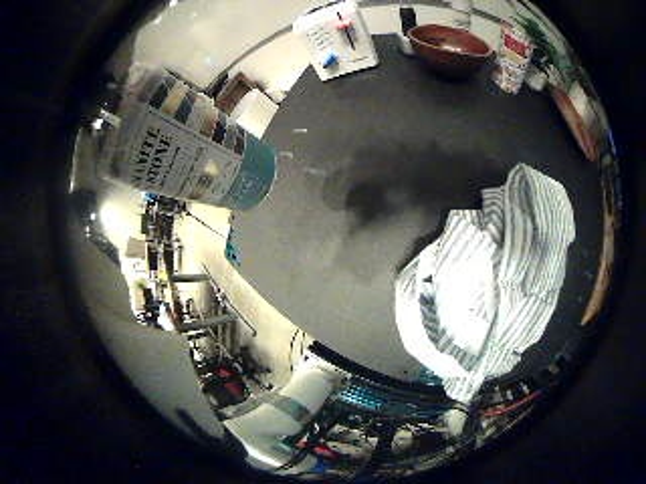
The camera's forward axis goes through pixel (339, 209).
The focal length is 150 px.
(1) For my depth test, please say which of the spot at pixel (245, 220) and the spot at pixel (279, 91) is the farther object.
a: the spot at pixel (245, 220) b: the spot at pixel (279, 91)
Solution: b
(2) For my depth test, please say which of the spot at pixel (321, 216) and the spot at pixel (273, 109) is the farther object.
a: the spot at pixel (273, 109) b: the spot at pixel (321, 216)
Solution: a
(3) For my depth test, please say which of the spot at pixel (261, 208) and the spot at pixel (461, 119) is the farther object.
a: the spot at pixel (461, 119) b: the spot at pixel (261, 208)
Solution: b
